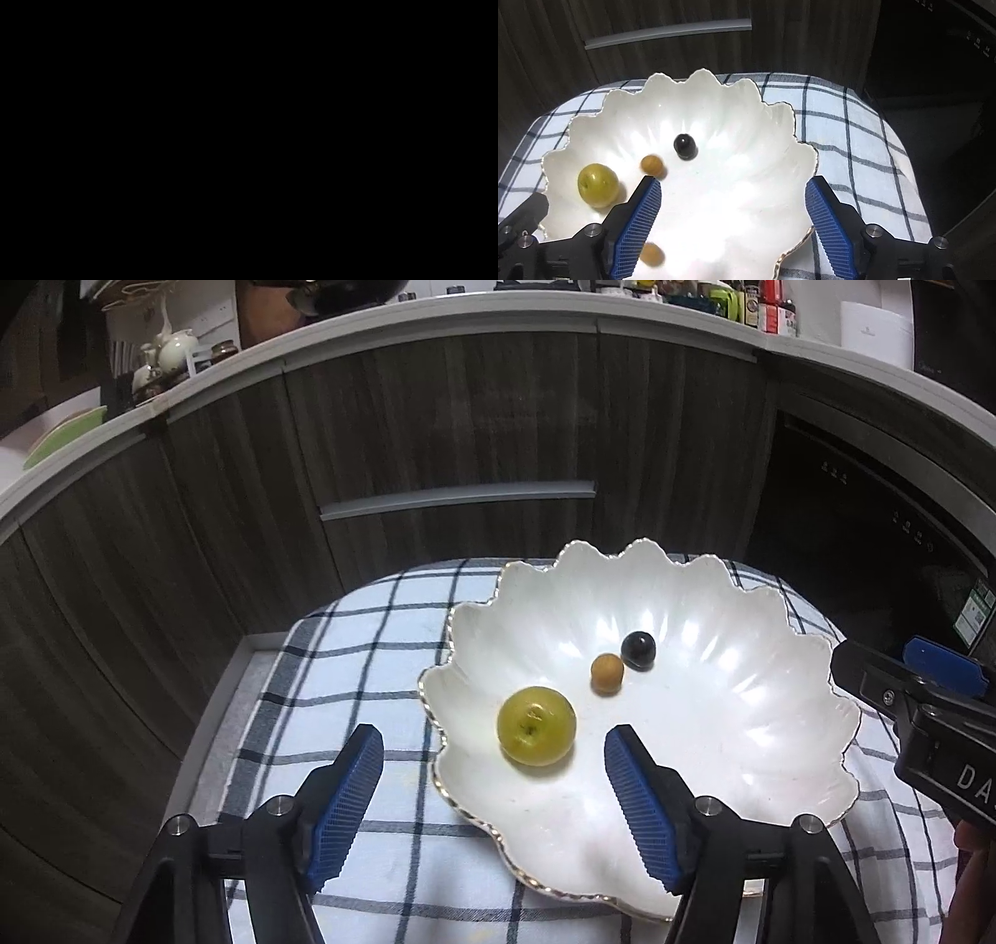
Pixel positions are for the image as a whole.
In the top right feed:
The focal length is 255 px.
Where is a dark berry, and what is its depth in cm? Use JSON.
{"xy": [685, 145], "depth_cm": 28.5}
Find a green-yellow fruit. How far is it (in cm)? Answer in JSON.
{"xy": [599, 183], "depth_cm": 22.5}
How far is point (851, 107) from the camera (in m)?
0.336
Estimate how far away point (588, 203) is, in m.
0.226
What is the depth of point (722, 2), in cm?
69.7
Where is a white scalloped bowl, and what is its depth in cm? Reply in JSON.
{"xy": [779, 123], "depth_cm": 25.8}
